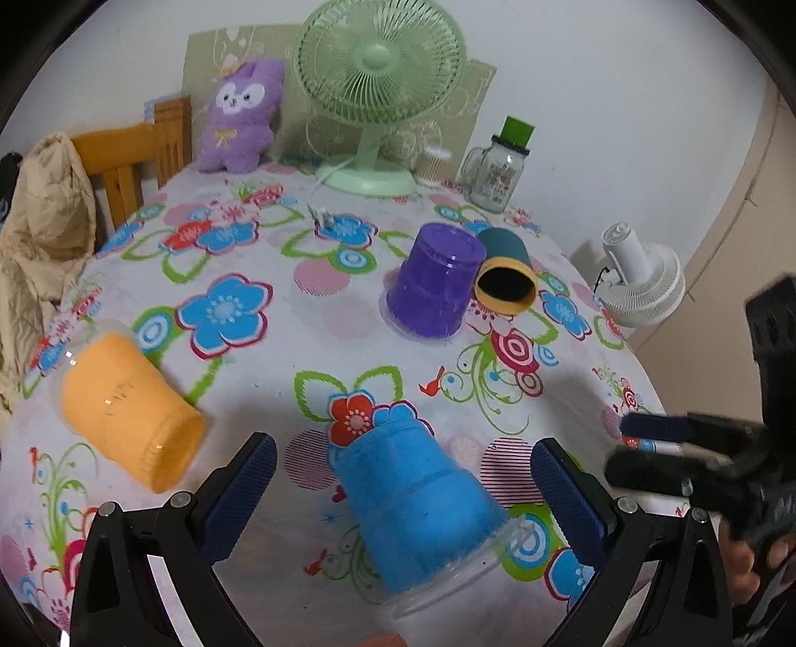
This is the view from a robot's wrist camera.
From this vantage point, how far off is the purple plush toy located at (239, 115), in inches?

13 inches.

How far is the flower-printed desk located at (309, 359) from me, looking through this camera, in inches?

8 inches.

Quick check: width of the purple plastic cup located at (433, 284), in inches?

2 inches.

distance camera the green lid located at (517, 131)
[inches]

16 inches.

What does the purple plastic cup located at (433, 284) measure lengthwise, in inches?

4 inches.

